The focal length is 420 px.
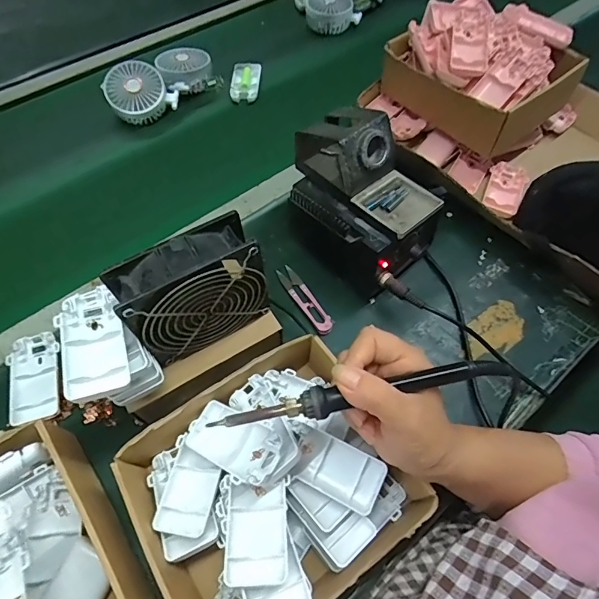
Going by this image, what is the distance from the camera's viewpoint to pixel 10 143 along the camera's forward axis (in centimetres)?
65.1

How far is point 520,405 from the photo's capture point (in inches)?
17.26

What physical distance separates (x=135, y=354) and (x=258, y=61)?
0.625 meters

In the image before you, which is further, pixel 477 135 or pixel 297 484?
pixel 477 135

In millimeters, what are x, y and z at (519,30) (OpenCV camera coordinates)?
(308, -376, 582)

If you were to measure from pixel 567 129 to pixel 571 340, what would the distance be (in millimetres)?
419

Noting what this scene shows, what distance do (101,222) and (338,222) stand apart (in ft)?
1.546

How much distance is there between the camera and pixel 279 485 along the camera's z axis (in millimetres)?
340

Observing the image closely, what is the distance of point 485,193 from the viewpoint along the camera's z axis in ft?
1.902

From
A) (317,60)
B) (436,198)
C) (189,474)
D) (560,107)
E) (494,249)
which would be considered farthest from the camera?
(317,60)

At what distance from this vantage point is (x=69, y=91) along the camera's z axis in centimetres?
65.8

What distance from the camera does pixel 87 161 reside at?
0.692 meters

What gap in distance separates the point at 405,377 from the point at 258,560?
0.171m

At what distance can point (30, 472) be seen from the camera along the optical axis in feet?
1.213

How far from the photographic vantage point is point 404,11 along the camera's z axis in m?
0.862

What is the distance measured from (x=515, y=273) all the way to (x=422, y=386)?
0.318 meters

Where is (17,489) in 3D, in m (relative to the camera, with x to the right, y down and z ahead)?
(-0.248, 0.167, 0.366)

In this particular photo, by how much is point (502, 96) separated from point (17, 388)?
0.671 m

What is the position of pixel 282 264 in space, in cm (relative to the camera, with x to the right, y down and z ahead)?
(-2.1, -4.5, 53.5)

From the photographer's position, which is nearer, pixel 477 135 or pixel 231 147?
pixel 477 135

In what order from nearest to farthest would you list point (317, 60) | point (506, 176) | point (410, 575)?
point (410, 575) → point (506, 176) → point (317, 60)

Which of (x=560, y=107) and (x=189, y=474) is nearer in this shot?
(x=189, y=474)

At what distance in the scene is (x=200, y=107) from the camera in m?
0.688
